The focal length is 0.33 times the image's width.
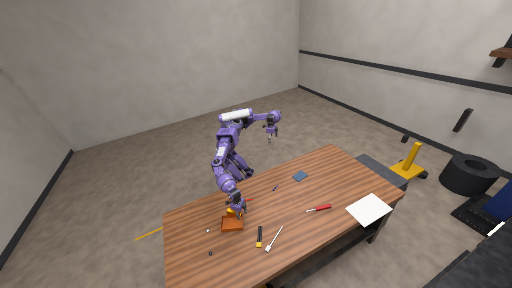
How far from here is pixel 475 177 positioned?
2160mm

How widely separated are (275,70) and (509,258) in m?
5.26

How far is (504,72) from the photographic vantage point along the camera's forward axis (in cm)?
220.1

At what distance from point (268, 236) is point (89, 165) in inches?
169.23

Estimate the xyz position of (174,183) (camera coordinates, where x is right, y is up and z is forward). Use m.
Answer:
(-1.378, -0.668, 3.092)

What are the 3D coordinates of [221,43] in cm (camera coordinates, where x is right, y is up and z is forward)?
(-84.4, 245.9, 447.5)

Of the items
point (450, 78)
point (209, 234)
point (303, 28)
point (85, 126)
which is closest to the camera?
point (209, 234)

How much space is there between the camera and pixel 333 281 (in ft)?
5.84

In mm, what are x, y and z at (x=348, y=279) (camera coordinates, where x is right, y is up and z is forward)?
(900, -1318, 1779)

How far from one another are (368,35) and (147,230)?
4934 millimetres

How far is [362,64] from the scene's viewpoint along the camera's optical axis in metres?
3.75

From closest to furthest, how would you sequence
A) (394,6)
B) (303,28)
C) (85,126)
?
(394,6)
(85,126)
(303,28)

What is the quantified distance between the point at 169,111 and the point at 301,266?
14.673 ft

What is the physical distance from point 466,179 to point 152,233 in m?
4.00

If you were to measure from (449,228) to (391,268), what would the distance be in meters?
0.91

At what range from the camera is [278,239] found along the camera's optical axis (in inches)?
52.13

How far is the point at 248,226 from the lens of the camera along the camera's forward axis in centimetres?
142.9

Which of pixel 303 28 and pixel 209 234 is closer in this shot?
pixel 209 234

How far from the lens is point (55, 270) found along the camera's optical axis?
215.3 cm

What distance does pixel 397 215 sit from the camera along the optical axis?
2.23 meters

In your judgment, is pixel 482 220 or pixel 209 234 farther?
pixel 482 220

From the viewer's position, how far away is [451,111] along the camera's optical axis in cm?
276.0

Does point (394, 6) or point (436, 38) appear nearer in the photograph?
point (436, 38)
